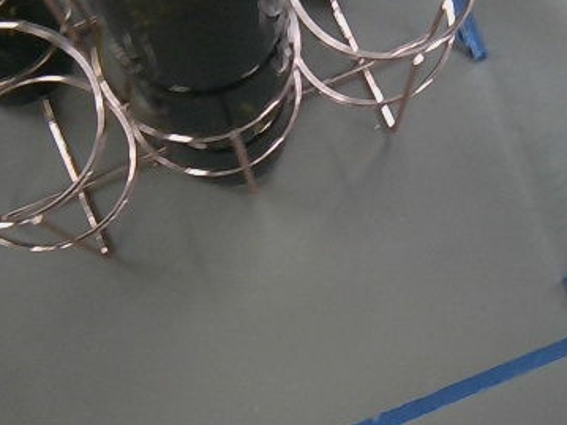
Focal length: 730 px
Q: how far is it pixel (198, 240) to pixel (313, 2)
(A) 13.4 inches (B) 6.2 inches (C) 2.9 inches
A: (B) 6.2 inches
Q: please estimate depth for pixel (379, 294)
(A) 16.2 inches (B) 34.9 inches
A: (A) 16.2 inches
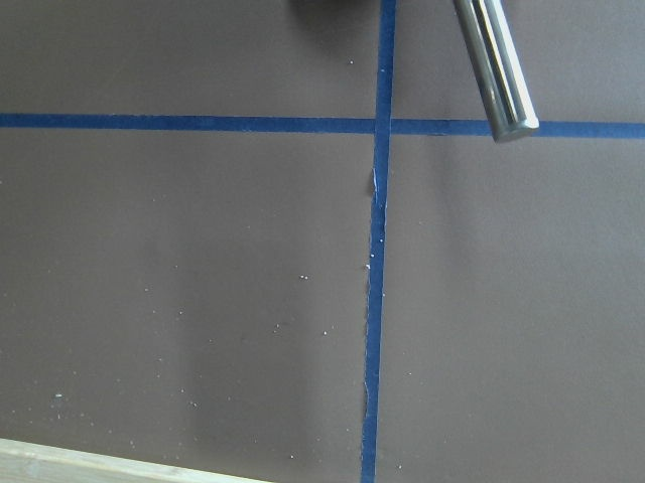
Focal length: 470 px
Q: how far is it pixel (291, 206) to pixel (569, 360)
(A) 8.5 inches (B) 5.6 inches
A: (A) 8.5 inches
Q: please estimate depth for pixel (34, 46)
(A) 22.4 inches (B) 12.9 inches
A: (B) 12.9 inches
